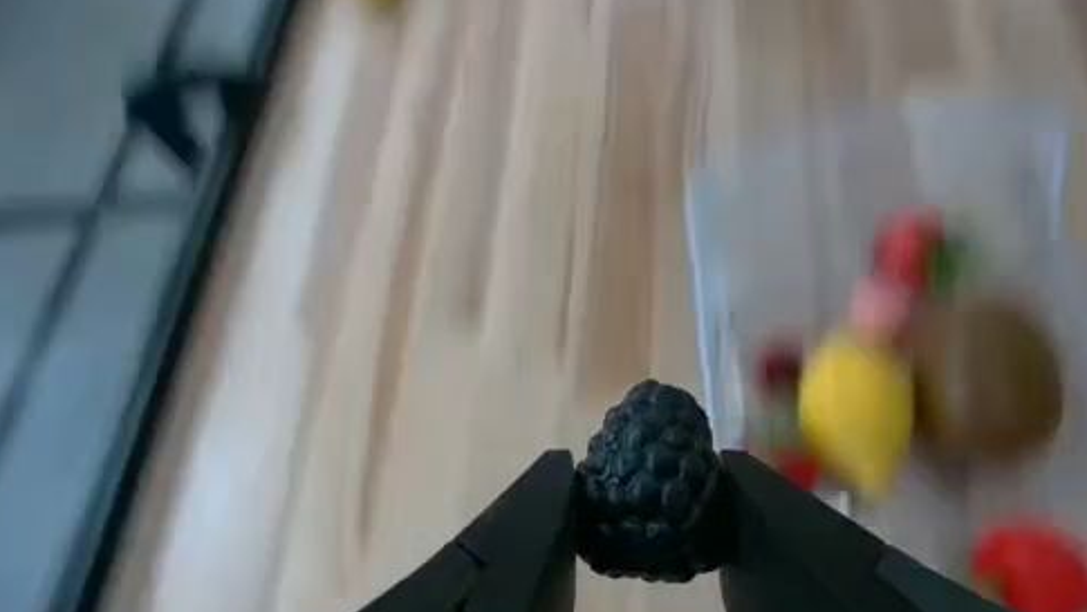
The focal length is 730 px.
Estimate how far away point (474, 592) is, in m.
0.064
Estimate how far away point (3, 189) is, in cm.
195.4
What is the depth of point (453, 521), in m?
0.335
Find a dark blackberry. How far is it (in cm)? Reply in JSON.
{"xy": [648, 485], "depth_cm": 9.3}
